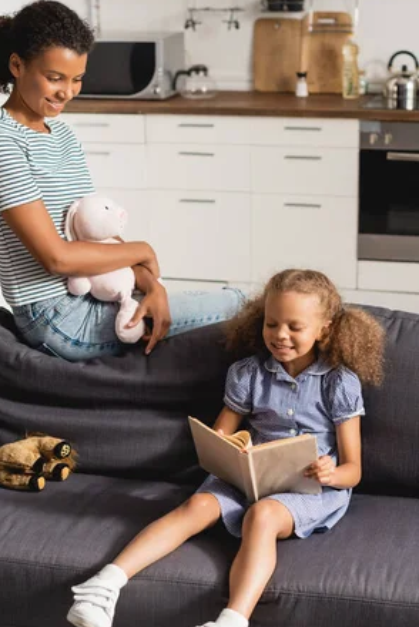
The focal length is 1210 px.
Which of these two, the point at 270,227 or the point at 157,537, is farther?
the point at 270,227

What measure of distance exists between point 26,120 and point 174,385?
0.71 m

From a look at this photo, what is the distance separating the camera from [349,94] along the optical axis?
5296mm

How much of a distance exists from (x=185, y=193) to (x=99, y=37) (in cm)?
87

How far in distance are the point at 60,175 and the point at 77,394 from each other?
1.69 feet

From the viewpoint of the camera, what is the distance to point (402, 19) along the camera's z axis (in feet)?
17.5

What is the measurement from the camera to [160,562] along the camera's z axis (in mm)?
2362

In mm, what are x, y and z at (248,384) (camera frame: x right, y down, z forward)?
(85, 154, 2641)

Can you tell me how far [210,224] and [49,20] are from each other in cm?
251

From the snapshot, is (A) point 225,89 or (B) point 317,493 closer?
(B) point 317,493

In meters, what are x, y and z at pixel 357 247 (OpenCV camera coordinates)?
(0.61, -0.28, 5.05)

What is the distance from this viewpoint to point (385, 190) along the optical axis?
4.96 meters

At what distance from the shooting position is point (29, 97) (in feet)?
9.01

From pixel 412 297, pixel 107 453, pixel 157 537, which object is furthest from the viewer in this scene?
pixel 412 297

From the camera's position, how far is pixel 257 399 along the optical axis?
2.62 m

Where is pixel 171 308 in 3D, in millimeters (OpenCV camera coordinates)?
(-91, -12, 2923)

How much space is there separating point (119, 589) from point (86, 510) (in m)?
0.33

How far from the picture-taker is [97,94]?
5.16 metres

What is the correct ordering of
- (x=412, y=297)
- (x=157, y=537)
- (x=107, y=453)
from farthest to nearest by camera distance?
(x=412, y=297) > (x=107, y=453) > (x=157, y=537)

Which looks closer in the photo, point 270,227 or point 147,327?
point 147,327

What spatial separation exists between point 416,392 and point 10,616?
0.98 meters

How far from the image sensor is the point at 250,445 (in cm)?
242

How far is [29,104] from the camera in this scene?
9.07 ft
